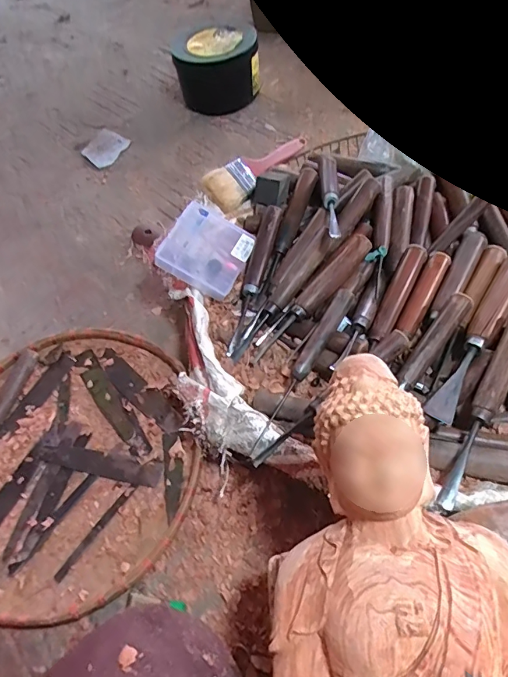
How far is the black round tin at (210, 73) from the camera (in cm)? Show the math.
Edge pixels: (215, 24), (215, 116)
Physical size across the line of sight: about 15.7 cm
Apparent size = 116 - 24 = 92 px
Focal length: about 440 px
Depth = focal length * physical size / apparent size = 440 * 15.7 / 92 = 75.1 cm
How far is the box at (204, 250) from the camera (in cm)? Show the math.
Edge pixels: (170, 229), (241, 272)
Physical size across the line of sight: about 9.2 cm
Apparent size = sqrt((241 - 170)^2 + (272 - 229)^2) = 83 px
Depth = focal length * physical size / apparent size = 440 * 9.2 / 83 = 48.8 cm
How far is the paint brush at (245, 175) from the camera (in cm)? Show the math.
Edge pixels: (221, 211), (302, 137)
Physical size across the line of sight: about 13.6 cm
Apparent size = sqrt((302 - 221)^2 + (211 - 137)^2) = 110 px
Depth = focal length * physical size / apparent size = 440 * 13.6 / 110 = 54.4 cm
